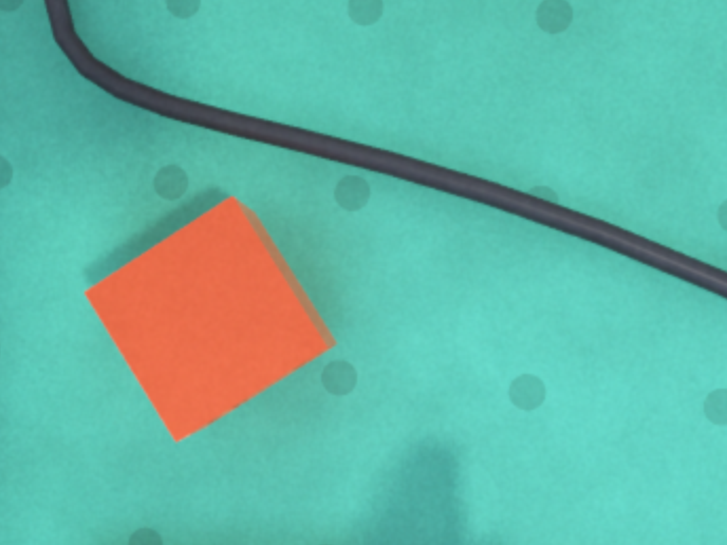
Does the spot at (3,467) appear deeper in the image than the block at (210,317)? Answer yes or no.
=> Yes.
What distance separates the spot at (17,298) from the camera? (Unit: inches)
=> 7.1 inches.
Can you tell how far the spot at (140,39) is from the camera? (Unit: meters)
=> 0.181 meters.
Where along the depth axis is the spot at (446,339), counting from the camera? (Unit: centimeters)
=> 17.6 centimeters.
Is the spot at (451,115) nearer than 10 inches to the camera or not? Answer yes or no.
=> Yes.
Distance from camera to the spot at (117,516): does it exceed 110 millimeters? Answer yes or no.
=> Yes.
